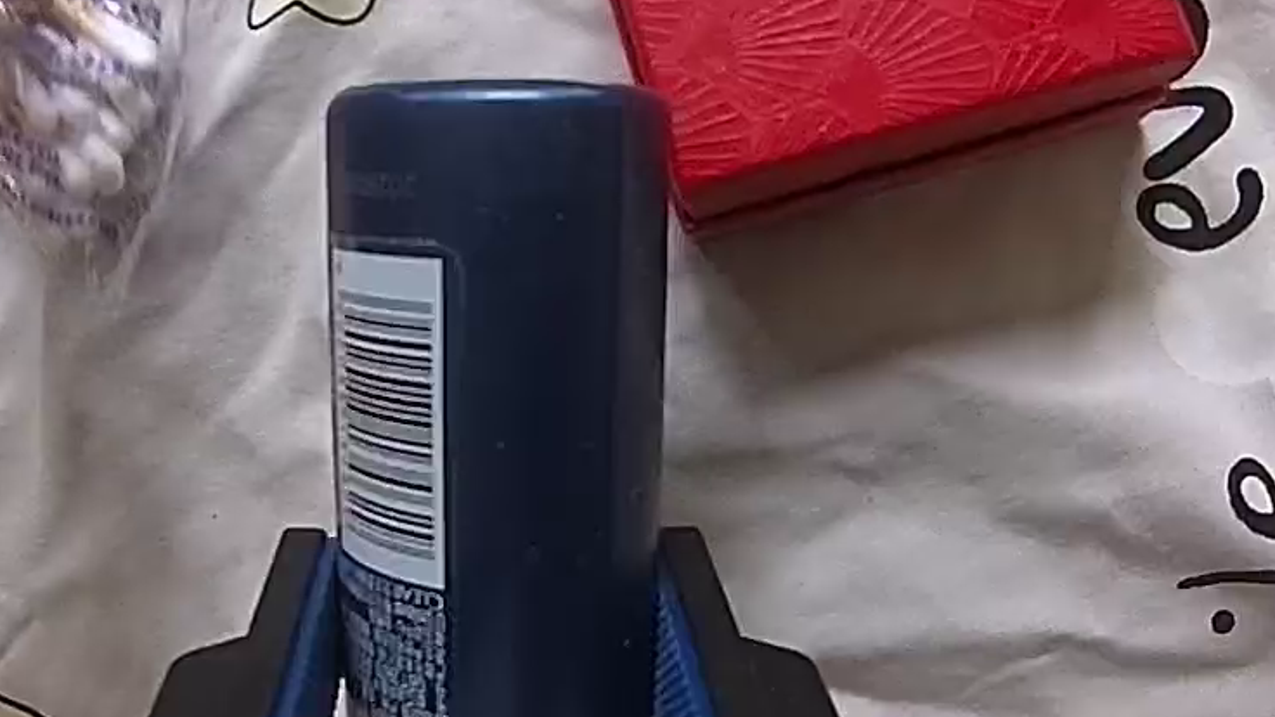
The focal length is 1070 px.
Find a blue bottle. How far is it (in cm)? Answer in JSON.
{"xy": [491, 581], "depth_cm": 9.8}
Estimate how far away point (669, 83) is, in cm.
12.2
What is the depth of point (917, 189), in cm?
14.1
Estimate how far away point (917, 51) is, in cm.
11.3
